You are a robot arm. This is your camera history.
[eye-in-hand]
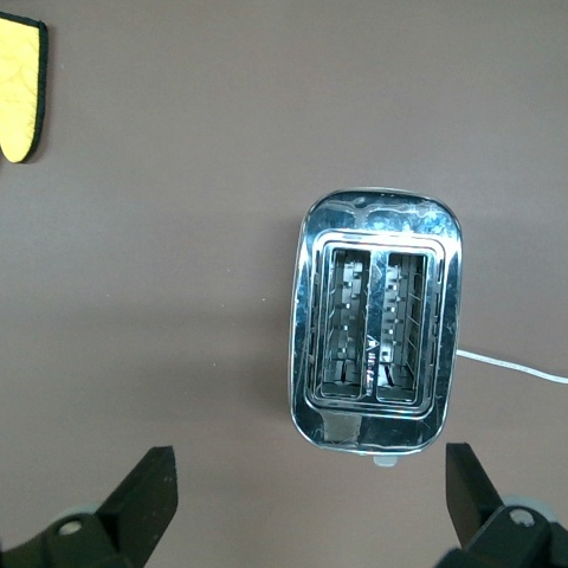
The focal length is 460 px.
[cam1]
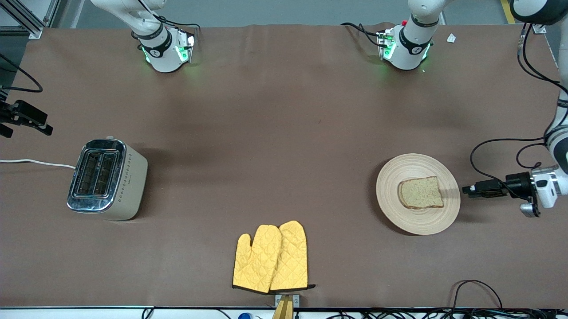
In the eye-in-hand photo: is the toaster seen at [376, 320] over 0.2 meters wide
no

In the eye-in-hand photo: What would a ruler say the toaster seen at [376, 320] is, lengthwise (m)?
0.246

